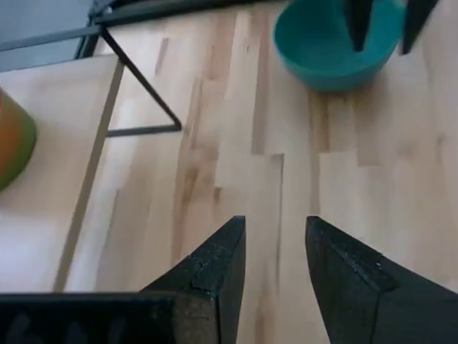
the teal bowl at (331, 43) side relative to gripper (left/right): Right
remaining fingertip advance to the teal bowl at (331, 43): 36.8 centimetres
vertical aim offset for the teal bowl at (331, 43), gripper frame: Up by 8.1 centimetres
